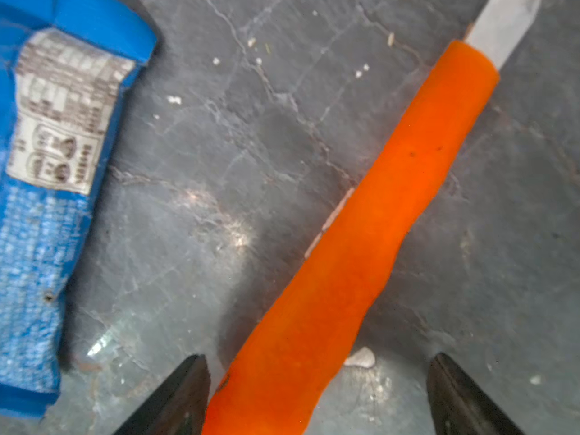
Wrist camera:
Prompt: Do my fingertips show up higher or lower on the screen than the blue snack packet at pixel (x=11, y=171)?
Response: Lower

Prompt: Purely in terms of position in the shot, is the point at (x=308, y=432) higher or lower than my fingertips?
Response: Lower

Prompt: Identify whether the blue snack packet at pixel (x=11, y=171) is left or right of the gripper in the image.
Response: Left

